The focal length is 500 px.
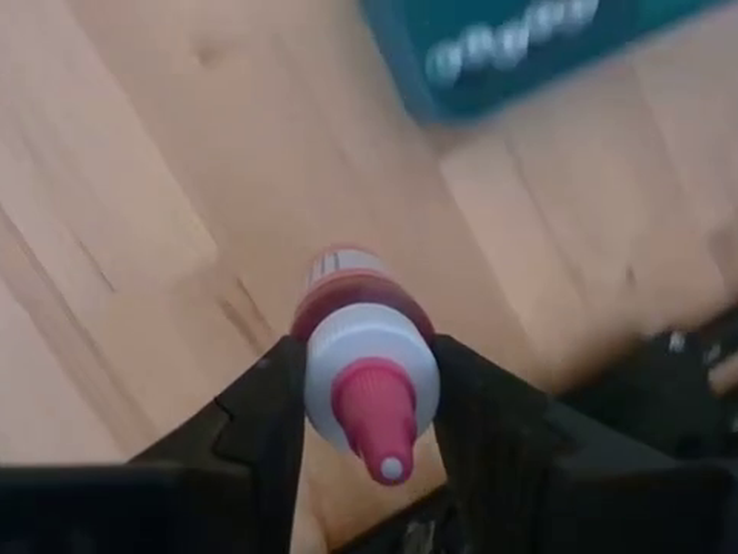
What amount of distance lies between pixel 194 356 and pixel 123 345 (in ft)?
0.141

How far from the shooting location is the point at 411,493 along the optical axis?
0.341 metres

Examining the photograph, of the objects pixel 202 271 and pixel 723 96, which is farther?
pixel 723 96

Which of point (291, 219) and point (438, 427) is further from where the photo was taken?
point (291, 219)

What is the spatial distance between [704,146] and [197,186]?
1.075ft

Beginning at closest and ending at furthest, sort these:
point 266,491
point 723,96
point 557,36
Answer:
point 266,491 → point 557,36 → point 723,96

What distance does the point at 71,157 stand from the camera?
0.273 metres

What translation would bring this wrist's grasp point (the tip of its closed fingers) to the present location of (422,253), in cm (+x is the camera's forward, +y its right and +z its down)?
(20.9, 3.1, -3.4)

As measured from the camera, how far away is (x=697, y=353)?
13.26 inches

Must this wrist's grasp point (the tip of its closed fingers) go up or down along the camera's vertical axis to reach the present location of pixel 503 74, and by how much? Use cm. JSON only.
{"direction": "up", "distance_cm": 12.1}

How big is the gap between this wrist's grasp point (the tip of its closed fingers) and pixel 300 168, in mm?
210

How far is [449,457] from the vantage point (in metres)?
0.093

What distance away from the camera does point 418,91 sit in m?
0.259

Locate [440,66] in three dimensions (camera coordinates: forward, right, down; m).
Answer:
(0.262, 0.037, -0.109)

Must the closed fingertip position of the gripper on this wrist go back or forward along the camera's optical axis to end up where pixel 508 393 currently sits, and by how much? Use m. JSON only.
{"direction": "back", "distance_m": 0.033}

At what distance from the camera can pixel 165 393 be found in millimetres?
301

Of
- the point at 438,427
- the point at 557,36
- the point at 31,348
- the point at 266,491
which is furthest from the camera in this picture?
the point at 31,348

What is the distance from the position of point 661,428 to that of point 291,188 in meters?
0.249

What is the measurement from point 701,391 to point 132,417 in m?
0.363

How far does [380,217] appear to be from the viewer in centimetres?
31.0

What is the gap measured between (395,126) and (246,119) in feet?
0.293

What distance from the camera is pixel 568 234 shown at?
0.334m

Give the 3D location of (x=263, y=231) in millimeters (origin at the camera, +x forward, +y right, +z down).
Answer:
(299, -64, -27)

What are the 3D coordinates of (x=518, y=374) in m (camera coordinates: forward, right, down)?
(0.343, 0.100, 0.065)

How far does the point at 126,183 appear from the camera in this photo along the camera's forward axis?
280mm

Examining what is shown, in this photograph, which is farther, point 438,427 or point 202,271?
point 202,271

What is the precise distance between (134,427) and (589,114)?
0.348 m
